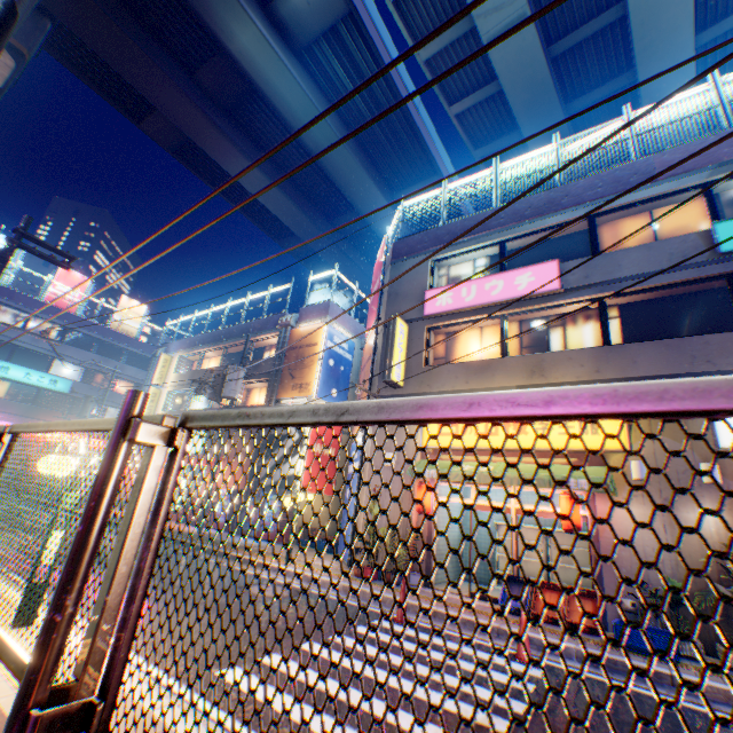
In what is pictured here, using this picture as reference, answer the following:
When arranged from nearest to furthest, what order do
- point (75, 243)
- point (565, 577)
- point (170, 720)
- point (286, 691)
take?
point (170, 720) → point (286, 691) → point (565, 577) → point (75, 243)

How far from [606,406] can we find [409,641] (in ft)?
25.0

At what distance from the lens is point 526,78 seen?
18609 mm

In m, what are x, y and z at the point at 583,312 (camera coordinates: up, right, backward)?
(1.66, 6.64, -11.21)

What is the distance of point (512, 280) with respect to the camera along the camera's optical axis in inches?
475

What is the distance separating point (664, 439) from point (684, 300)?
3969mm

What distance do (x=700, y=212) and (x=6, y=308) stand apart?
45.4 metres

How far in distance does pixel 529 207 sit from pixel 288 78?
1711cm

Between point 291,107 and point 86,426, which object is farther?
point 291,107

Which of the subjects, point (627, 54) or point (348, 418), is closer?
point (348, 418)

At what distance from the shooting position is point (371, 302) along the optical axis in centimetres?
1777

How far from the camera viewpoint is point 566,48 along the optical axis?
1828 cm

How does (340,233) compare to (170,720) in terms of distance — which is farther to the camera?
(340,233)

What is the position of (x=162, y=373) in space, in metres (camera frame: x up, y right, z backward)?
(-0.58, -15.87, -28.45)

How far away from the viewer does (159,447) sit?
168 cm

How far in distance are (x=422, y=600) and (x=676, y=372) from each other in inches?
326

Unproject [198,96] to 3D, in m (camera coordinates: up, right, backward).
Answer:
(17.16, -10.67, -23.31)

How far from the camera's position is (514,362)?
36.7ft

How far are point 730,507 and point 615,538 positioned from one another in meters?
10.5

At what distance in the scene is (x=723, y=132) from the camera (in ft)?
33.6

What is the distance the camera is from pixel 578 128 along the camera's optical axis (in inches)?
870

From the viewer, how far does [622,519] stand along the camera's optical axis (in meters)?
8.70

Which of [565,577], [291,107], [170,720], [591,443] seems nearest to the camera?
[170,720]
